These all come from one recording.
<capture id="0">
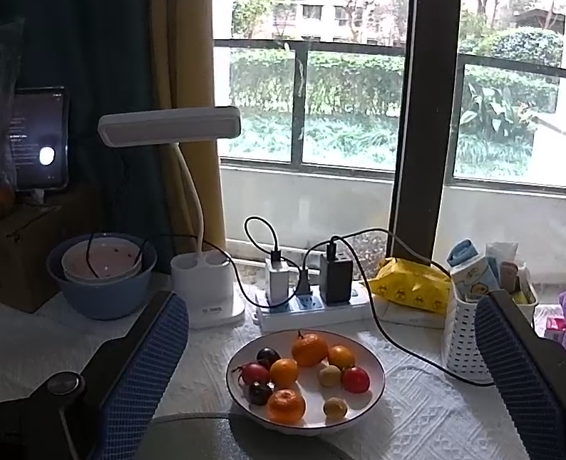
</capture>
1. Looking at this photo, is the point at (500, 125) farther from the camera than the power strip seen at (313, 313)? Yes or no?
Yes
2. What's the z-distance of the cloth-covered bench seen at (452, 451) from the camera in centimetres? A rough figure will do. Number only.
39
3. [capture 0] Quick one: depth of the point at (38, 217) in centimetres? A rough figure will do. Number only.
57
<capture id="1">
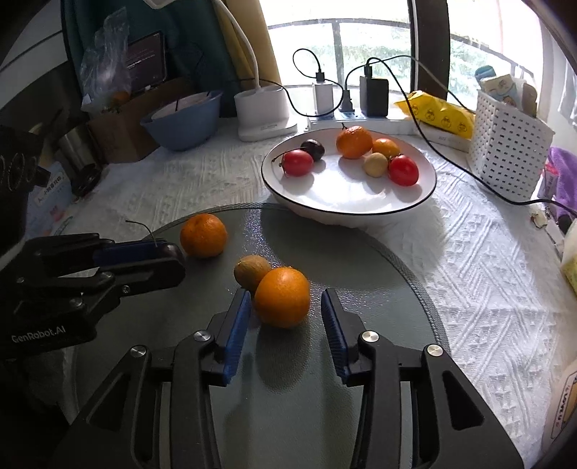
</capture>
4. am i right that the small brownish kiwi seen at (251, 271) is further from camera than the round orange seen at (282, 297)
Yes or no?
Yes
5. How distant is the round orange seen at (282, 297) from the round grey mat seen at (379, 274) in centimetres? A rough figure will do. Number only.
7
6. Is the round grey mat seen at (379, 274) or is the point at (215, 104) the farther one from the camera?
point at (215, 104)
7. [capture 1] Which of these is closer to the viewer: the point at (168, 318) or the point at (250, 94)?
point at (168, 318)
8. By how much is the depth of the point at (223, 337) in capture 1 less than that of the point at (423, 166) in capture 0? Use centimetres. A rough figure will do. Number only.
54
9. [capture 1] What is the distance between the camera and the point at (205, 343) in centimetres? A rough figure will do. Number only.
7
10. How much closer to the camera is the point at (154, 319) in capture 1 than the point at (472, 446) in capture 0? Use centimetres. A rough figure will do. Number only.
24
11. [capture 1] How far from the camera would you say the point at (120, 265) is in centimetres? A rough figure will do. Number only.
10
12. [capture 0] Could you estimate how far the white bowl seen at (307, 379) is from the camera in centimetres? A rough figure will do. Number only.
50
